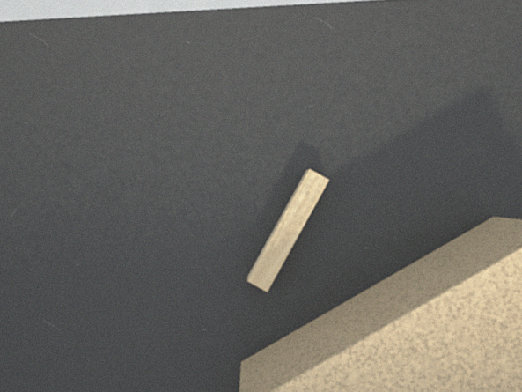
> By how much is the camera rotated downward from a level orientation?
89°.
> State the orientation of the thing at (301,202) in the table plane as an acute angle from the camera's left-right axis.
61°.
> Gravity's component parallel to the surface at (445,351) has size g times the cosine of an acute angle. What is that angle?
90°.
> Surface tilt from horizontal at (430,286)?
90°.
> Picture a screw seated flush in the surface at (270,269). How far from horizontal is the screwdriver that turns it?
90°.
